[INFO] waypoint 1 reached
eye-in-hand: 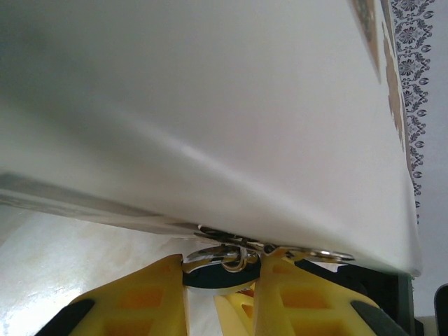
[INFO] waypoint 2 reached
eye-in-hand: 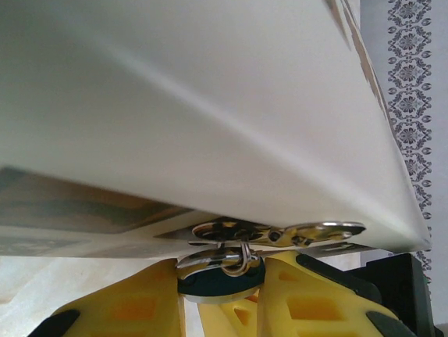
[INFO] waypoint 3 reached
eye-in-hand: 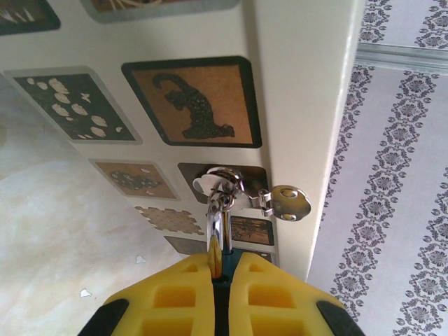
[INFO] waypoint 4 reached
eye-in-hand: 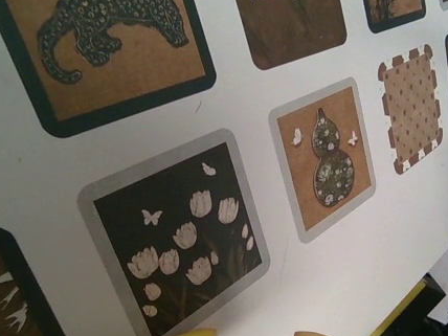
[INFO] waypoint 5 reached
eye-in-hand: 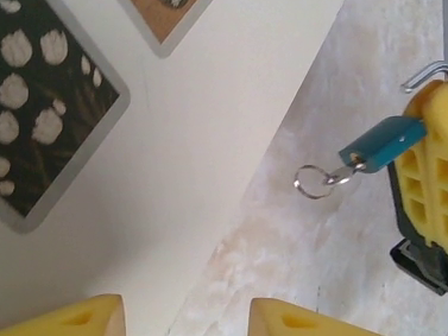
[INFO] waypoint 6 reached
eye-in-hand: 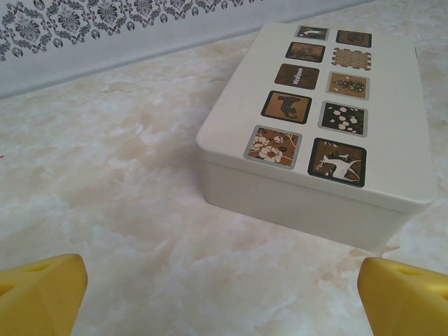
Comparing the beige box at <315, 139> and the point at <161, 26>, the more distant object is the point at <161, 26>.
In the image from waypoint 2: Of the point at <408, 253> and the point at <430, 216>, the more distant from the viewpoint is the point at <430, 216>.
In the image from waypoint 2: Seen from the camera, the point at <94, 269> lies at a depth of 15.3cm.
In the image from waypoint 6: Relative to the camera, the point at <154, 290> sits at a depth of 23.0cm.
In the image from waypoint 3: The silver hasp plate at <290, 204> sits 7.6cm from the camera.
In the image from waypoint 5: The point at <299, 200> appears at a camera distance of 32.3cm.
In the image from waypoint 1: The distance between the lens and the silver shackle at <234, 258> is 8.6cm.
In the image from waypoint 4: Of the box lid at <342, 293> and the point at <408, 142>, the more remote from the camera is the point at <408, 142>.
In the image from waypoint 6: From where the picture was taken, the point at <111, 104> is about 39.8cm away.
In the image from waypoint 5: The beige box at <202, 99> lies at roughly 12.0cm from the camera.
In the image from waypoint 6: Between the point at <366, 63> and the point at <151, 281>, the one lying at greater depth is the point at <366, 63>.
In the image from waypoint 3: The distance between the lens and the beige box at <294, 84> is 4.4cm.
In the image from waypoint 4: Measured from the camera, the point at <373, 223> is 13.1cm away.
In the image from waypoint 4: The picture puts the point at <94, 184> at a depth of 7.6cm.
